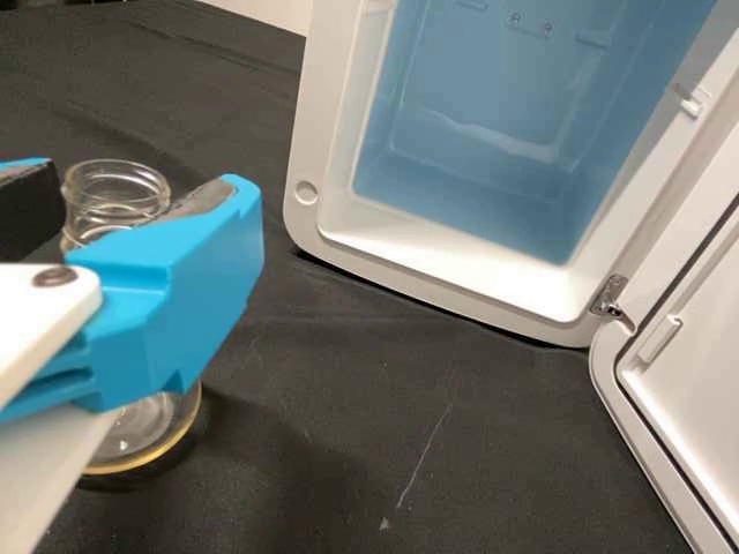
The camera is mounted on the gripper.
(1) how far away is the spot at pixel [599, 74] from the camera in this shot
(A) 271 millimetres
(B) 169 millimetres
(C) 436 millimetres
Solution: (C) 436 millimetres
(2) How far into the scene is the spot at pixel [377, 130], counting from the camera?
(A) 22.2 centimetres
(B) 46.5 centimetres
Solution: (B) 46.5 centimetres
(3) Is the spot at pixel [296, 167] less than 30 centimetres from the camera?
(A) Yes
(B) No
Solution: (B) No
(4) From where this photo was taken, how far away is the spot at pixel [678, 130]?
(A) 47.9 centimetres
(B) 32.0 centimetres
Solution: (B) 32.0 centimetres
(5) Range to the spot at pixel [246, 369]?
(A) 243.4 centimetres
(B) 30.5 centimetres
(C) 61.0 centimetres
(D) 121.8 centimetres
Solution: (B) 30.5 centimetres
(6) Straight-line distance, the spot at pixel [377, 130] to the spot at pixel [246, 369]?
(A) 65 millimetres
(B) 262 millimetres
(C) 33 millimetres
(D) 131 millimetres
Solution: (B) 262 millimetres
